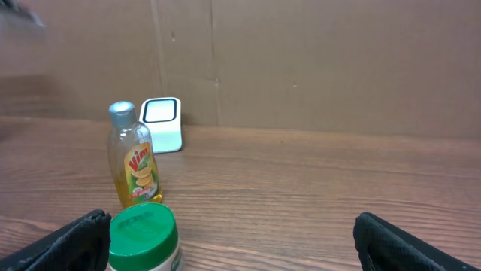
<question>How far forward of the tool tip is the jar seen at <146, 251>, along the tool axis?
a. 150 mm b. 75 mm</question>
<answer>b</answer>
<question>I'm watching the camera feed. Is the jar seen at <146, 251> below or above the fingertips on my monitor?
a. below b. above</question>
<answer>a</answer>
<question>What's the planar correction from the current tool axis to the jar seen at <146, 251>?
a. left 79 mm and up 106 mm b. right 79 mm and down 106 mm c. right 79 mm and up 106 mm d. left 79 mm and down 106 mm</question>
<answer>d</answer>
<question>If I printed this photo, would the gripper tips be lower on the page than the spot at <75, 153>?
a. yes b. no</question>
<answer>a</answer>
